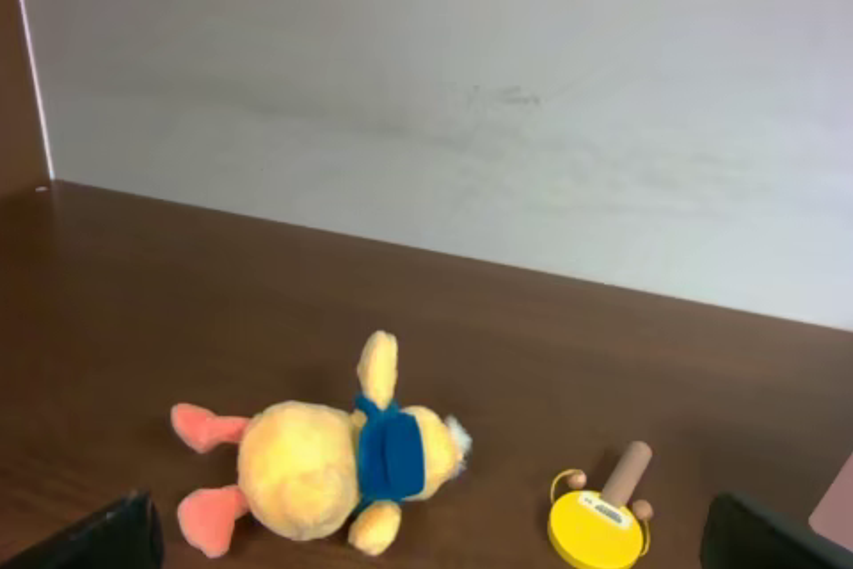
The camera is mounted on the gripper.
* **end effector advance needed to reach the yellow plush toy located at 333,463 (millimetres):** 144
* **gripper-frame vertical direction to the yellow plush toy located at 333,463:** down
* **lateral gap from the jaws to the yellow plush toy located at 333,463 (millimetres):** left by 48
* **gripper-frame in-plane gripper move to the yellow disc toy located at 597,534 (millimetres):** right by 88 / down by 168
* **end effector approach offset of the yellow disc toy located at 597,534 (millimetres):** 158
